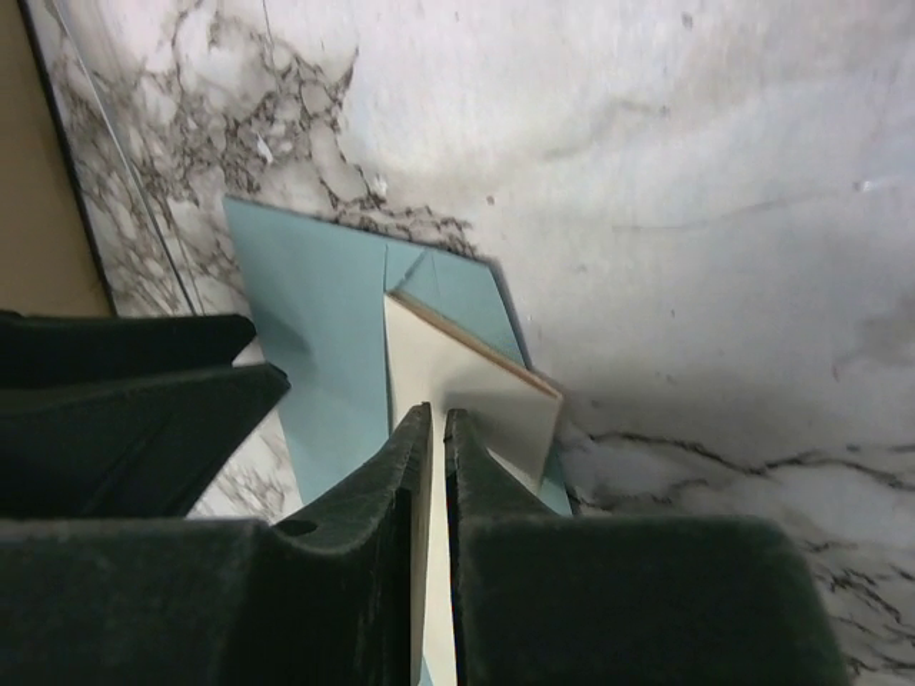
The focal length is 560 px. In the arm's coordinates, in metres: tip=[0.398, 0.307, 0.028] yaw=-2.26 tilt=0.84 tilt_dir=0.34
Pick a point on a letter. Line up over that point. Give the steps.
Letter: pixel (479, 375)
Going straight down, the gripper lands at: (464, 405)
Offset right in the image ≈ 0.008 m
Offset up in the image ≈ 0.014 m
Image right, in the arm's axes = (cos(yaw), sin(yaw)) = (cos(-2.26), sin(-2.26)) = (-0.636, -0.772)
Image up, in the arm's axes = (-sin(yaw), cos(yaw)) = (0.772, -0.636)
Move = offset right × image right + offset up × image up = 0.008 × (-0.636, -0.772) + 0.014 × (0.772, -0.636) = (0.006, -0.015) m
Goal = tip + move = (0.398, 0.307) + (0.006, -0.015) = (0.404, 0.292) m
Distance to move = √(0.006² + (-0.015)²) = 0.016 m
Already lined up (within 0.02 m)? 0.016 < 0.02, so yes
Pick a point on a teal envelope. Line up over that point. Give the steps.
Teal envelope: pixel (322, 307)
Going straight down, the gripper lands at: (464, 405)
Offset right in the image ≈ -0.063 m
Offset up in the image ≈ 0.012 m
Image right, in the arm's axes = (cos(yaw), sin(yaw)) = (cos(-2.26), sin(-2.26)) = (-0.636, -0.772)
Image up, in the arm's axes = (-sin(yaw), cos(yaw)) = (0.772, -0.636)
Move = offset right × image right + offset up × image up = -0.063 × (-0.636, -0.772) + 0.012 × (0.772, -0.636) = (0.049, 0.041) m
Goal = tip + move = (0.398, 0.307) + (0.049, 0.041) = (0.447, 0.348) m
Distance to move = √(0.049² + 0.041²) = 0.064 m
Already lined up (within 0.02 m)? 0.064 ≥ 0.02, so no
